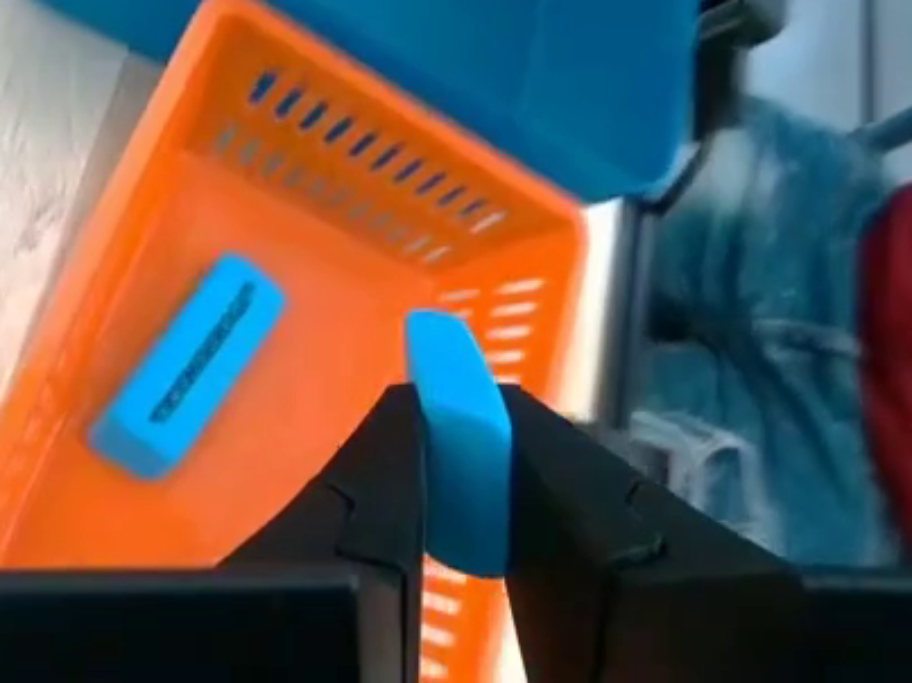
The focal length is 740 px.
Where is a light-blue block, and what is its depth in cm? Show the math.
Location: (145, 430)
Edge pixels: (121, 464), (261, 275)
Span in the image = √((261 − 121)² + (464 − 275)²) = 235 px
Physical span ≈ 5.8 cm
Distance = focal length × physical span / span in the image = 740 × 5.8 / 235 = 18.3 cm
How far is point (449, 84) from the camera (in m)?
0.17
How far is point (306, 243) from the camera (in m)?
0.22
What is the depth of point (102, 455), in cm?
18.3
